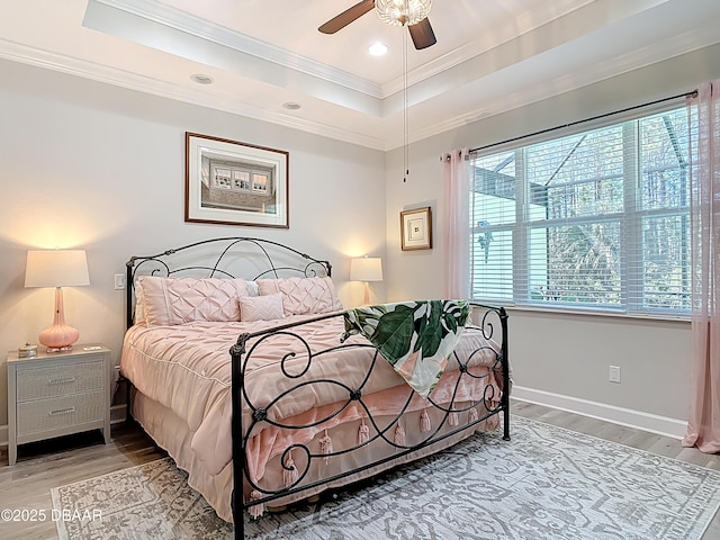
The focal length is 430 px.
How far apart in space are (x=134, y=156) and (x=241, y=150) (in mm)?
935

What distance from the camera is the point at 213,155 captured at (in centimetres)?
388

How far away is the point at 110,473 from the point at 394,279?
3433 millimetres

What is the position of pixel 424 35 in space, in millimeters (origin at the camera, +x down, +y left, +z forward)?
(-1388, -383, 2539)

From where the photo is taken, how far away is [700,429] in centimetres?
275

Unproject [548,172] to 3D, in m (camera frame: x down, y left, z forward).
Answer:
(-0.85, -1.64, 3.73)

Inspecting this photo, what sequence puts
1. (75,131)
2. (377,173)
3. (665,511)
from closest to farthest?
(665,511), (75,131), (377,173)

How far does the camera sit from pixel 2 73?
2957mm

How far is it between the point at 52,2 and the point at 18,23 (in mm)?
406

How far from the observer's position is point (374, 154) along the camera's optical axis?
5168 mm

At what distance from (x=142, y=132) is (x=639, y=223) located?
392 centimetres

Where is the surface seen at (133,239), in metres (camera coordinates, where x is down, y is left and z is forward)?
(-0.25, 1.82, 3.45)

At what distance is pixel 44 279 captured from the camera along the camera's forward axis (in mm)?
2734

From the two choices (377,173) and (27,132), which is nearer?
(27,132)

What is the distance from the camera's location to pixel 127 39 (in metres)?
2.89

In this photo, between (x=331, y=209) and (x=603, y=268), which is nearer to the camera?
(x=603, y=268)

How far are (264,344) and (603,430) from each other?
2.52 m

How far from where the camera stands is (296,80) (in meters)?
3.72

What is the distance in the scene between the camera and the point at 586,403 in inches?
135

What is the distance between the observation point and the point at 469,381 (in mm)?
2721

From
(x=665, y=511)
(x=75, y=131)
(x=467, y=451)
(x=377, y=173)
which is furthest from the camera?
(x=377, y=173)

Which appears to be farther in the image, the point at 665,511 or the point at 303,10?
the point at 303,10

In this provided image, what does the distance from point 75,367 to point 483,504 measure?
261 cm
